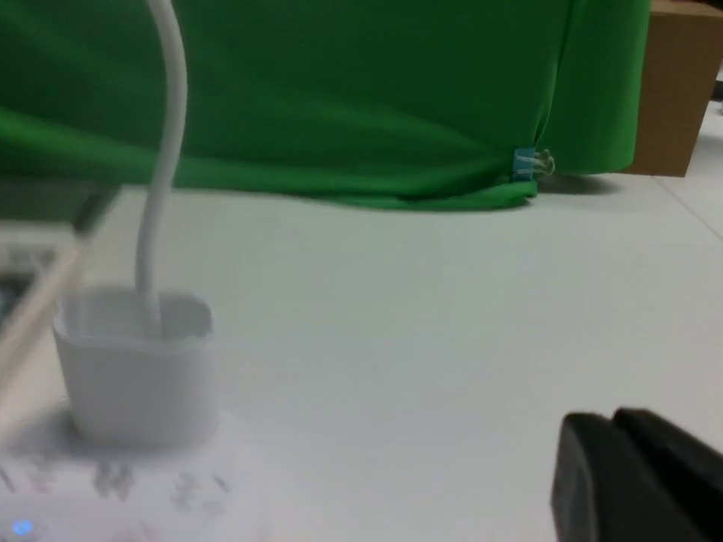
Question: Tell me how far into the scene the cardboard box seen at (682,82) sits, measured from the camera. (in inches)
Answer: About 30.0 in.

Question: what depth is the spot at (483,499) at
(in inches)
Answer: About 13.3 in.

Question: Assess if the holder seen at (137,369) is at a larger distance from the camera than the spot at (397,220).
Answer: Nope.

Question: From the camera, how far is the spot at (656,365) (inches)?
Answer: About 17.8 in.

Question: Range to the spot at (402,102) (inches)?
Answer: About 25.5 in.

